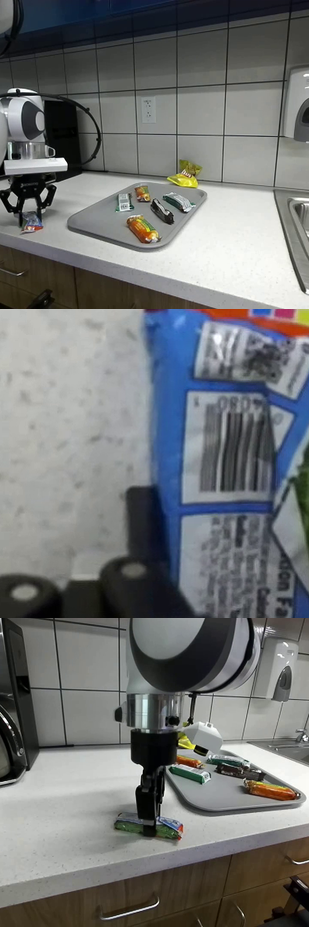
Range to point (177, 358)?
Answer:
5.4 in
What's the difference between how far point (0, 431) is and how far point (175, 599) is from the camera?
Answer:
1.8 in
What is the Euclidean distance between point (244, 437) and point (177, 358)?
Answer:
0.8 in
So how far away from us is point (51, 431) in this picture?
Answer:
6.4 in
